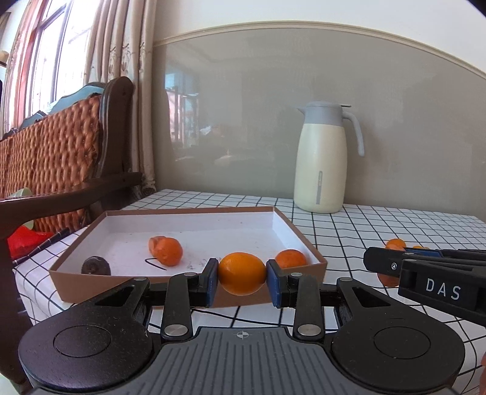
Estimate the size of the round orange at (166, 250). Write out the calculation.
True size ≈ 3.9 cm
Opposite edges: (164, 265), (169, 237)
Apparent size = sqrt((169 - 164)^2 + (265 - 237)^2) = 28 px
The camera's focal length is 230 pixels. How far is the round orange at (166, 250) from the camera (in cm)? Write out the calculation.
Depth = focal length * true size / apparent size = 230 * 3.9 / 28 = 32.0 cm
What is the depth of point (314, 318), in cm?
6.6
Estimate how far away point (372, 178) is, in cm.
60.0
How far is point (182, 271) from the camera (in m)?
0.295
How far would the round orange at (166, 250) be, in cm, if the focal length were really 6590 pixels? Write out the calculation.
Depth = focal length * true size / apparent size = 6590 * 3.9 / 28 = 917.9 cm
